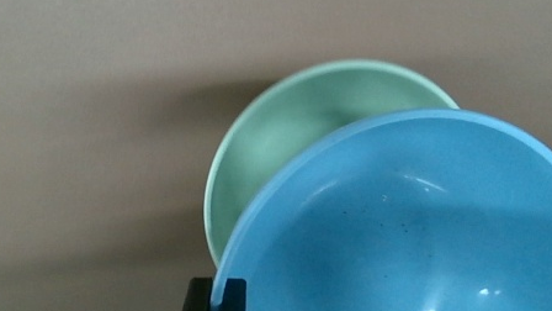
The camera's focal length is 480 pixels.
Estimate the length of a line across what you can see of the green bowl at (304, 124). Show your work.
Physical size ≈ 11.3 cm
Opposite edges: (204, 202), (407, 69)
Size in the image = √((407 − 204)² + (202 − 69)²) = 243 px
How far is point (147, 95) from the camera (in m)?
0.25
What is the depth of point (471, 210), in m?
0.17
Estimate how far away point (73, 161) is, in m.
0.26
